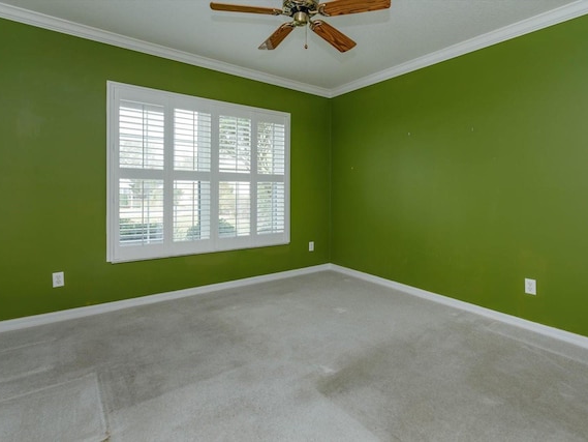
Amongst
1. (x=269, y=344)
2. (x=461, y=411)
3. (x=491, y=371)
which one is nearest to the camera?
(x=461, y=411)

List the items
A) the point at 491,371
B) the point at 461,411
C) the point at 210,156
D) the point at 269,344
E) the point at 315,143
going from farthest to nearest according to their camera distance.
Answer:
the point at 315,143
the point at 210,156
the point at 269,344
the point at 491,371
the point at 461,411

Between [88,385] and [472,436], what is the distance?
6.97 ft

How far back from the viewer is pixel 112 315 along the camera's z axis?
3.12 meters

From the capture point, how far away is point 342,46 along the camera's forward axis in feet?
7.17

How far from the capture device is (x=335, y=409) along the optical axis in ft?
5.82

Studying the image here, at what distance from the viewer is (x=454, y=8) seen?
2.54 metres

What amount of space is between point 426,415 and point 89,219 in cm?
310

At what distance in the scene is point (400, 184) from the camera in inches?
153

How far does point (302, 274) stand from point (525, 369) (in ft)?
9.20

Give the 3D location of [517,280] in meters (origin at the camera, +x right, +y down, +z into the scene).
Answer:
(1.96, 0.52, 2.88)

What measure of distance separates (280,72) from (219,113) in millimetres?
919

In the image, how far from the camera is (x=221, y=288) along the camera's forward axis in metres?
3.92

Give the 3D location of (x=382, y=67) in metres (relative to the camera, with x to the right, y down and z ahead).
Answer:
(1.02, -1.75, 3.79)

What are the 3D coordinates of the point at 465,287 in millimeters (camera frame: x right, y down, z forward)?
(1706, 657, 3267)

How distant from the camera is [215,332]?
2.74m

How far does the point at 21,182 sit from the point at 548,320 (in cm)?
451

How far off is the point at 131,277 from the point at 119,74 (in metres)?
1.97

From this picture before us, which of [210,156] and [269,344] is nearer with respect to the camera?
[269,344]

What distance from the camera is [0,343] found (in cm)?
257

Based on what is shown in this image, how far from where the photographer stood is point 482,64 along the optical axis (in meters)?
3.06

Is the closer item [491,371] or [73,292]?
[491,371]

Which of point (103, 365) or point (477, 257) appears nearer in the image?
point (103, 365)
